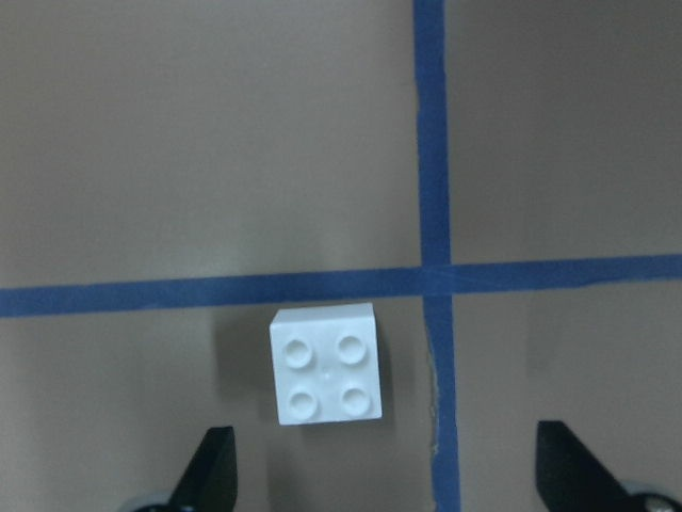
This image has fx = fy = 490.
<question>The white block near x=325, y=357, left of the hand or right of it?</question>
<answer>left</answer>
